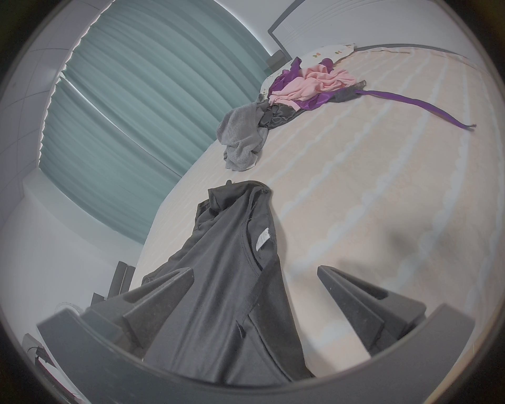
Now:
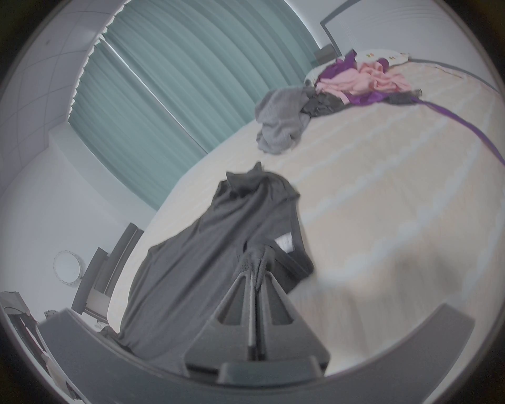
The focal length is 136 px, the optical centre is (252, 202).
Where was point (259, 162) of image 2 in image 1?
[229, 181]
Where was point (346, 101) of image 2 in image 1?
[297, 108]
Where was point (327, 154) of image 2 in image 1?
[284, 163]
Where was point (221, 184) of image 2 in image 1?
[200, 206]
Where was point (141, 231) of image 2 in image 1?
[132, 267]
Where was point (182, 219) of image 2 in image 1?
[171, 247]
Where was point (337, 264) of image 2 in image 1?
[302, 253]
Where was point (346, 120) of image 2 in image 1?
[298, 127]
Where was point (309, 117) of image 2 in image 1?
[267, 130]
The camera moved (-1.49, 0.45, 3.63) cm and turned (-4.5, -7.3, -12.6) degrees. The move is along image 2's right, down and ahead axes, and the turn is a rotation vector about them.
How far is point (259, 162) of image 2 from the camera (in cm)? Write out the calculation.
Match in image 1: (229, 181)
Lens distortion: small
Without the rotation = (229, 181) rotated by (4.5, 7.3, 12.6) degrees = (252, 168)
Parallax in x = 252 - 259 = -7 px, too small to triangulate
Estimated depth ≈ 31.2 cm
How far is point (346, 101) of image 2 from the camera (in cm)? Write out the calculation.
Match in image 1: (297, 108)
Lens distortion: too large to triangulate
Estimated depth ≈ 26.4 cm
